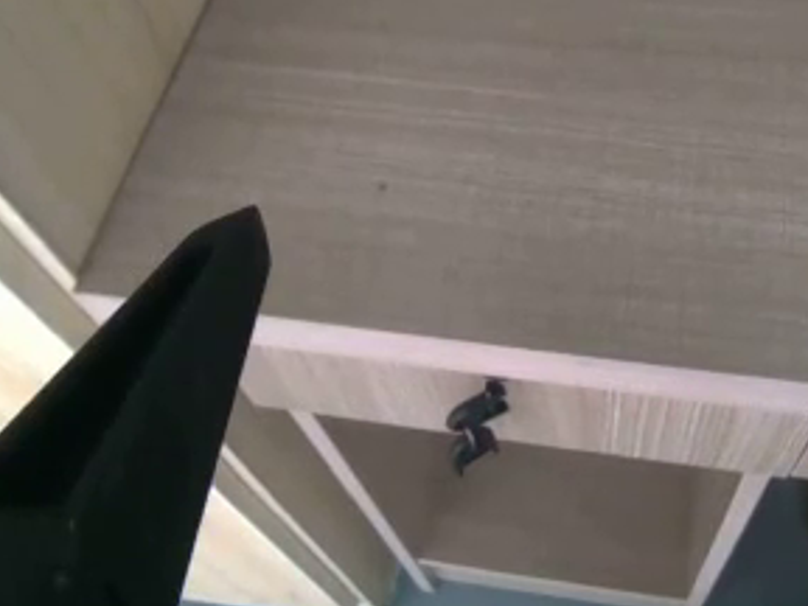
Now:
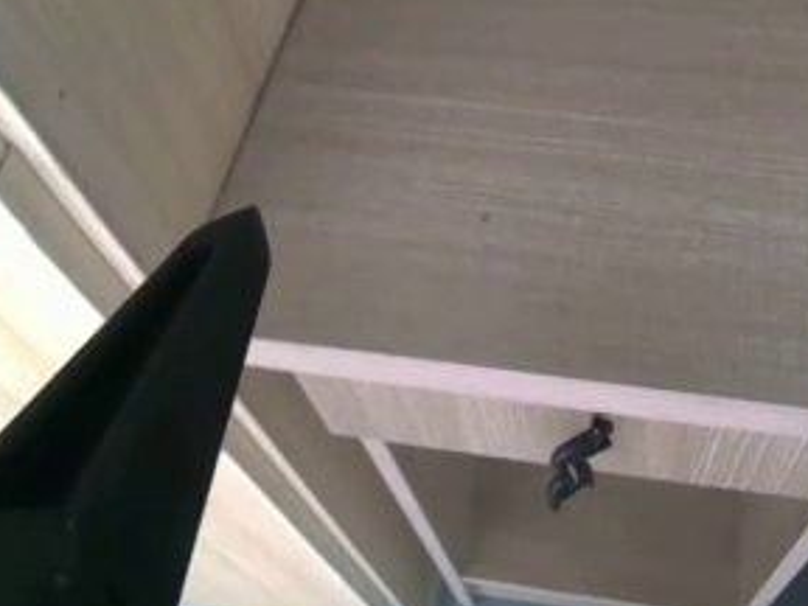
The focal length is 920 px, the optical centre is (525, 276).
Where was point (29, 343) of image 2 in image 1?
out of view
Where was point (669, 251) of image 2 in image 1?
[560, 218]
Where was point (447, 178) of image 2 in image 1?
[349, 149]
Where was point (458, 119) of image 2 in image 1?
[364, 93]
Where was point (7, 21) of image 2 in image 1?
out of view
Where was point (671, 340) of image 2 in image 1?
[556, 304]
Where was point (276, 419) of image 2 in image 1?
hidden
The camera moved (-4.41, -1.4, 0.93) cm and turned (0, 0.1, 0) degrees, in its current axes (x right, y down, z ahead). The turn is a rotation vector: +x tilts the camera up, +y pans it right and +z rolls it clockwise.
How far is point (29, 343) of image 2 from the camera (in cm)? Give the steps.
In image 1: out of view, so can't triangulate
Depth by eye ≈ 35.9 cm
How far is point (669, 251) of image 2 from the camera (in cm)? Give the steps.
In image 1: (560, 218)
Lens distortion: small
With the camera's turn undone = (560, 218) rotated by (0, -0.1, 0) degrees = (558, 218)
Disparity in x = 558 − 669 = -111 px
Pixels from centre = 558 − 525 = 33 px
Depth = (focal length × move right − pixels from centre × move ahead) ÷ disparity = (920 × (-4.41) − 33 × 0.93) ÷ (-111) = (-4057.2 − 30.69) ÷ (-111) = -4087.89 ÷ (-111) = 36.8 cm
